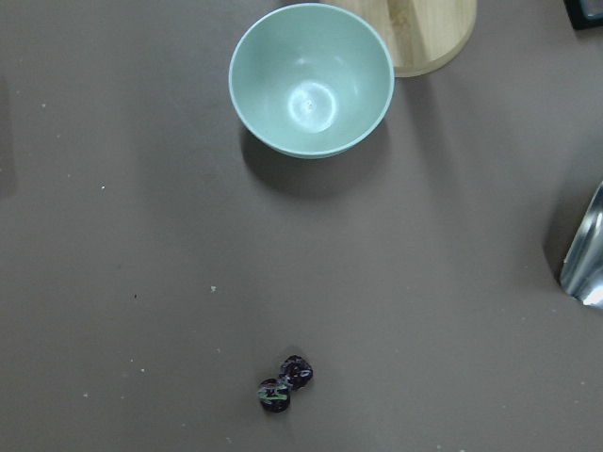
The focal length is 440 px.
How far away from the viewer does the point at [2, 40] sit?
16.6 inches
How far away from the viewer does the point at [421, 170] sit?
15.6 inches
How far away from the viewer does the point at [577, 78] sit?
16.1 inches
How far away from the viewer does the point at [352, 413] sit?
14.3 inches
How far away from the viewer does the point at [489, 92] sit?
16.1 inches
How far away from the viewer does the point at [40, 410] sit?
14.3 inches
